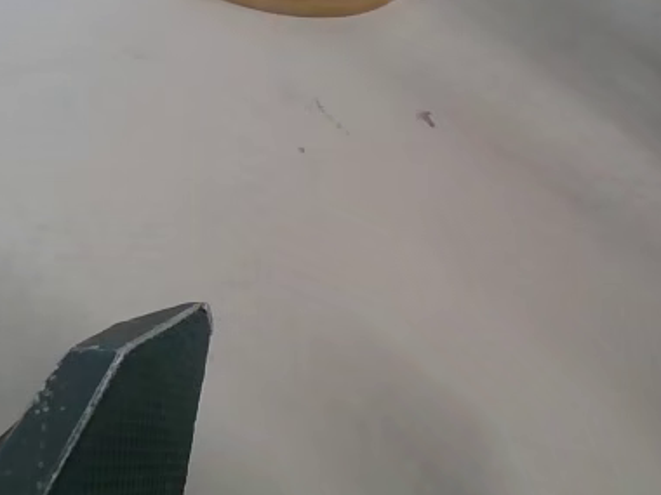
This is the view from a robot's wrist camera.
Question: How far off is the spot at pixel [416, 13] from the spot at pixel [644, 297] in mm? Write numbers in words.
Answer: One hundred forty-seven millimetres.

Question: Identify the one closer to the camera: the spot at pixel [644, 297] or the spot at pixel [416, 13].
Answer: The spot at pixel [644, 297].

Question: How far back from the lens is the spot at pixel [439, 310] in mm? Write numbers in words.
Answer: One hundred seventy-one millimetres.

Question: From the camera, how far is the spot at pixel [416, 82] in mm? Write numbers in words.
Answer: Two hundred forty-two millimetres.

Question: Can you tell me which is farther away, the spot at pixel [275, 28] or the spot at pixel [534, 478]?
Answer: The spot at pixel [275, 28].

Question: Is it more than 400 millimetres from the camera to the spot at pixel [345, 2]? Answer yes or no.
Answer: No.

